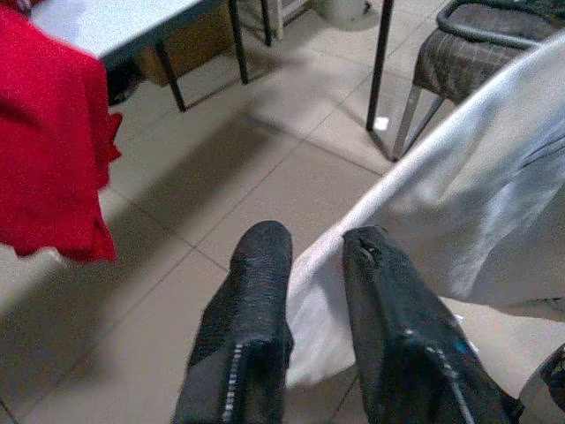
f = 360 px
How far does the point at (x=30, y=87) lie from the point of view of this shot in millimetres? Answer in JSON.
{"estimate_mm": 282}

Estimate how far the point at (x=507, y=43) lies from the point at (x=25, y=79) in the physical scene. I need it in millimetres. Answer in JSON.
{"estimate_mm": 978}

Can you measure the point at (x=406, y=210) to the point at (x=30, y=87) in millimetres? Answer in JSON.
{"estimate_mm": 305}

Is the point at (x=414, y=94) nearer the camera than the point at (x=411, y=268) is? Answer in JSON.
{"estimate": false}

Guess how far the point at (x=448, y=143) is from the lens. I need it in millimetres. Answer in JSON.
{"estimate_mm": 123}

